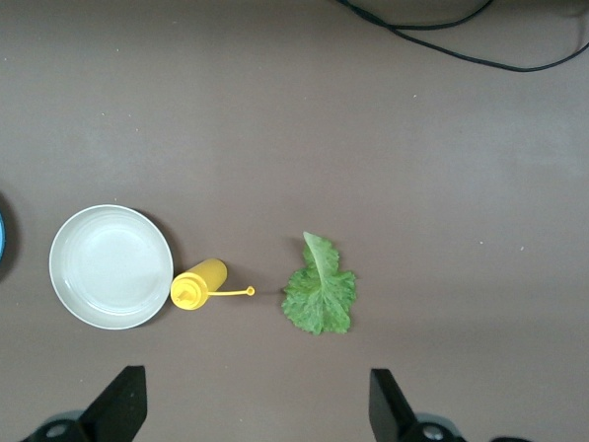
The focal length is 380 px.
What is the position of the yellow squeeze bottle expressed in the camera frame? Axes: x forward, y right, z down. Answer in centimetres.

46.5, -10.8, 5.8

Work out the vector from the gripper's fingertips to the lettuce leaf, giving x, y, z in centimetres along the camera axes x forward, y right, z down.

42.9, 6.4, 2.1

